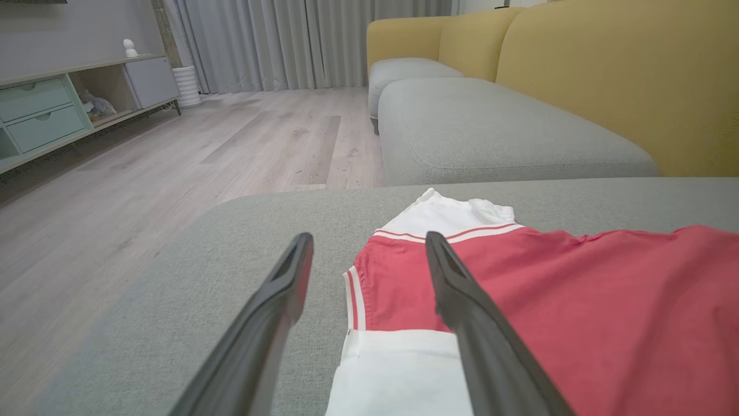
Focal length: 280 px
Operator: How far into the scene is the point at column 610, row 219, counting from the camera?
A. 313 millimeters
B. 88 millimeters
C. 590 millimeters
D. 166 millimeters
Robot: A.
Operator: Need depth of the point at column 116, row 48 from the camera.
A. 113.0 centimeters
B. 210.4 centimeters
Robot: B.
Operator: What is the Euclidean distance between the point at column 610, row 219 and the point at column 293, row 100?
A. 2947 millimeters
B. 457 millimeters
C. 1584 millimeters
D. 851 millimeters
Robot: A.
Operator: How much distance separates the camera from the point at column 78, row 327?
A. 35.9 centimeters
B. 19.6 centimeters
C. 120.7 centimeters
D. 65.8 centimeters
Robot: D.
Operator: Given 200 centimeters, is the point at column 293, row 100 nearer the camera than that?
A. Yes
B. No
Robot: B.
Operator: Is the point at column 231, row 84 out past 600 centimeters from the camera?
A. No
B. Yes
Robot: A.
